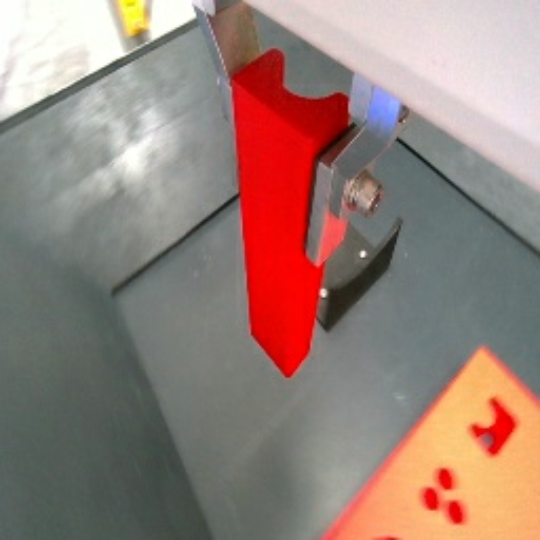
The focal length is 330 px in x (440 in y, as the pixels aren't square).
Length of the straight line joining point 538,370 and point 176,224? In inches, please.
That's roughly 19.2 inches.
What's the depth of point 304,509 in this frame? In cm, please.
33.6 centimetres, roughly.
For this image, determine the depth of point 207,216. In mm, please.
That's 515 millimetres.
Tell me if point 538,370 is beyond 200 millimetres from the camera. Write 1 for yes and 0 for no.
1
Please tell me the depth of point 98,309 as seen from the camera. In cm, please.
Maybe 42.7 centimetres.
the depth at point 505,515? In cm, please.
27.9 centimetres.
